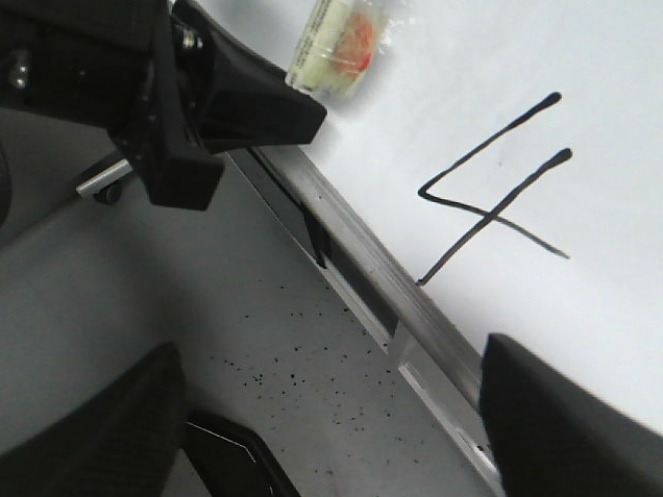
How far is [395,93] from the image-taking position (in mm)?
252

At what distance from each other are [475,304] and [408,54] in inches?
4.88

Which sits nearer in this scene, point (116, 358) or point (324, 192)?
point (324, 192)

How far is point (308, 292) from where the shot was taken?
3.887ft

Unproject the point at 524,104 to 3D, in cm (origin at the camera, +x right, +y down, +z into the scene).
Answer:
(8.2, -6.1, 21.7)

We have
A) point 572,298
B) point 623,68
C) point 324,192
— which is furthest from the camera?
point 324,192

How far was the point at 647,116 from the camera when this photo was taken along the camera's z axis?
19.2 cm

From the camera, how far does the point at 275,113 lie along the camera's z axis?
22.9 centimetres

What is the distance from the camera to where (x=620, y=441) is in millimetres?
72

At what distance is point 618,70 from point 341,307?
0.996 meters

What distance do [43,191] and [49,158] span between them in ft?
0.370

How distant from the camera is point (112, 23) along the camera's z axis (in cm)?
17.1

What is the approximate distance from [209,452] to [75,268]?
1.821 feet

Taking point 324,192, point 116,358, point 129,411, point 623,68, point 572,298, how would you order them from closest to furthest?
point 129,411, point 623,68, point 572,298, point 324,192, point 116,358

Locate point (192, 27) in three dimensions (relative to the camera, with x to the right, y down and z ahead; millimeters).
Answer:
(-54, -86, 199)

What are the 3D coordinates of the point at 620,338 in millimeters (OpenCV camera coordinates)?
(116, 36, 207)

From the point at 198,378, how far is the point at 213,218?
38.8 centimetres

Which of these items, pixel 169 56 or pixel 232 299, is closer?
pixel 169 56

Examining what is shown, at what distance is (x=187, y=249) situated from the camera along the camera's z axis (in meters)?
1.244

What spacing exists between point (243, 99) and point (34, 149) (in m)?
1.046

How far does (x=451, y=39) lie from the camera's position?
0.760 feet

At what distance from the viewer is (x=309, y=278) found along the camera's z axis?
47.11 inches
